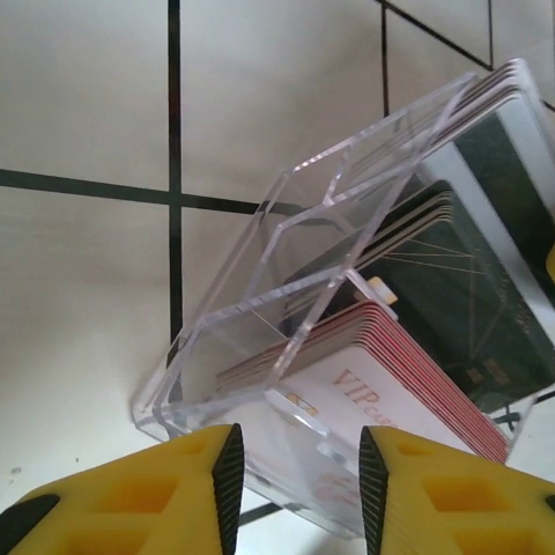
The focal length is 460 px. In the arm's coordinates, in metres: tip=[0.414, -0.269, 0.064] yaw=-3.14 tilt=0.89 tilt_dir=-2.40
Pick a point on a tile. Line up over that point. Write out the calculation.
Tile: pixel (282, 74)
Spot straight below the gripper: (194, 413)
Gap right in the image: about 0.035 m
Gap up in the image: about 0.113 m
Image right, in the arm's axes = (cos(yaw), sin(yaw)) = (cos(-3.14), sin(-3.14)) = (-1.000, -0.002)
Image up, in the arm's axes = (-sin(yaw), cos(yaw)) = (0.002, -1.000)
Move = gap right * image right + gap up * image up = 0.035 * (-1.000, -0.002) + 0.113 * (0.002, -1.000) = (-0.035, -0.113) m
Goal = tip + move = (0.414, -0.269) + (-0.035, -0.113) = (0.379, -0.382) m
Distance to move = sqrt((-0.035)^2 + (-0.113)^2) = 0.118 m
Lined up before the move (within 0.02 m)? 0.118 >= 0.02, so no
